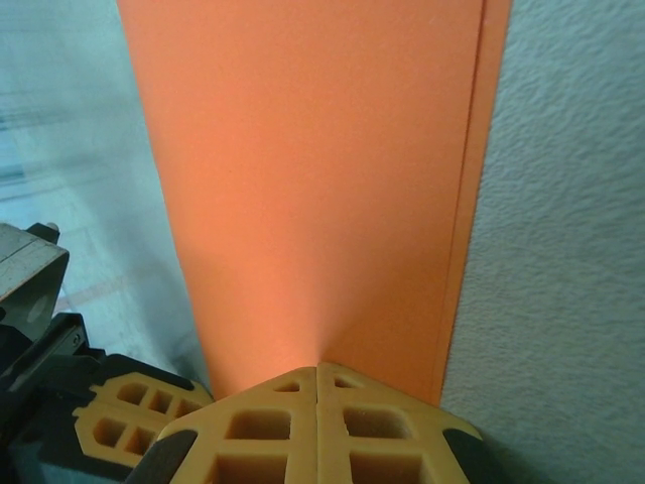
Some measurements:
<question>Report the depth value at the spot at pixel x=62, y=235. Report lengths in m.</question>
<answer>Looking through the camera, the spot at pixel x=62, y=235 is about 0.396 meters away.</answer>
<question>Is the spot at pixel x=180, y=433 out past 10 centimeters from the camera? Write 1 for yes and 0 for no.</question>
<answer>0</answer>
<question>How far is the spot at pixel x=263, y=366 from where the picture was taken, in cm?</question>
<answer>The distance from the camera to the spot at pixel x=263, y=366 is 11.5 centimeters.</answer>
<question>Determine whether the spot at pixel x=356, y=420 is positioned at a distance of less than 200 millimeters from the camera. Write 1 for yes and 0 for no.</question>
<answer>1</answer>
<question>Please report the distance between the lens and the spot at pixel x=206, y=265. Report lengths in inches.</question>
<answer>The distance between the lens and the spot at pixel x=206, y=265 is 4.8 inches.</answer>
